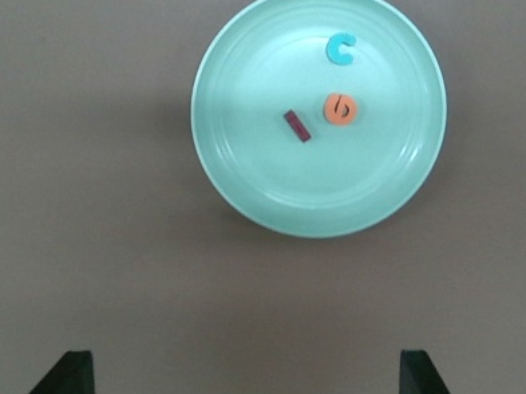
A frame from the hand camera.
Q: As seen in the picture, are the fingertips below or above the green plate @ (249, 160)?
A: below
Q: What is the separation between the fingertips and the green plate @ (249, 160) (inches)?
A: 10.6
